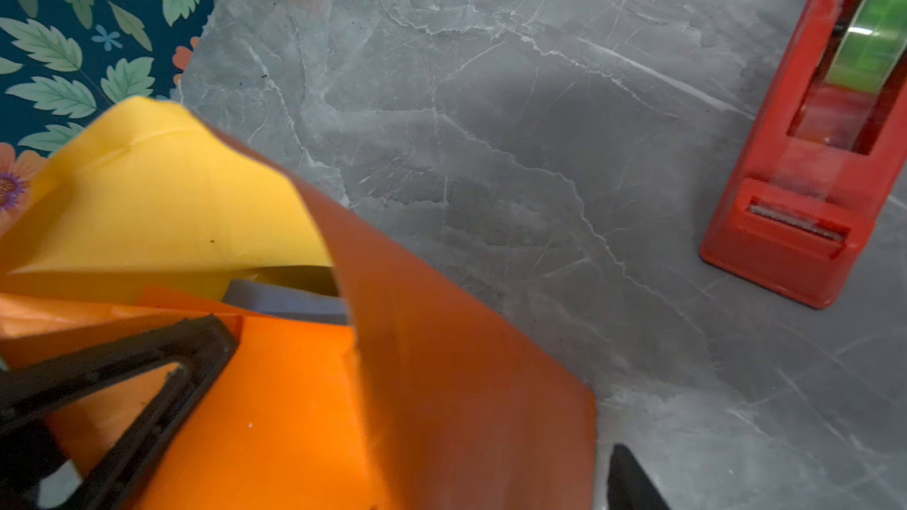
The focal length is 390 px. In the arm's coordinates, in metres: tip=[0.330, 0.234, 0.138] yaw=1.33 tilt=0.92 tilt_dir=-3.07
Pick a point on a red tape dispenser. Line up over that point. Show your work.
Red tape dispenser: at (817, 218)
Spot straight below the gripper: (604, 443)
Offset right in the picture ≈ 0.095 m
Offset up in the picture ≈ 0.075 m
Picture right, in the arm's axes = (cos(yaw), sin(yaw)) = (cos(1.33), sin(1.33)) = (0.238, 0.971)
Picture up, in the arm's axes = (-sin(yaw), cos(yaw)) = (-0.971, 0.238)
Move = offset right · picture right + offset up · picture up = 0.095 · (0.238, 0.971) + 0.075 · (-0.971, 0.238) = (-0.050, 0.110) m
Target = tip + move = (0.330, 0.234) + (-0.050, 0.110) = (0.280, 0.344) m
Distance to move = √((-0.050)² + 0.110²) = 0.121 m
Already lined up (within 0.02 m)? 0.121 ≥ 0.02, so no
